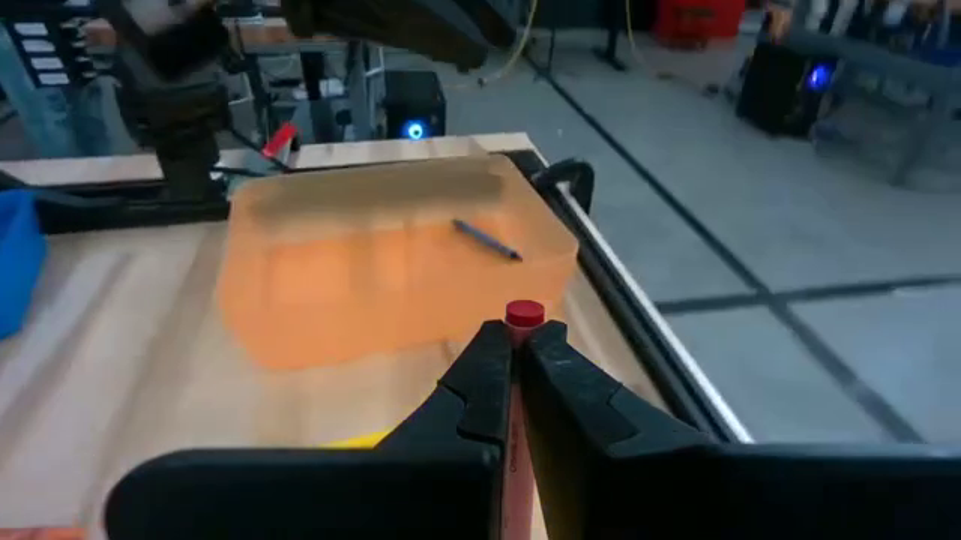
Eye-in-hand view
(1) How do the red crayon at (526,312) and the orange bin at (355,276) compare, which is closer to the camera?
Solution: the red crayon
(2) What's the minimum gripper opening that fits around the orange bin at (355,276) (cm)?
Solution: roughly 26.0 cm
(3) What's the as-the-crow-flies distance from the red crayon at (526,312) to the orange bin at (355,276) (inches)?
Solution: roughly 14.3 in
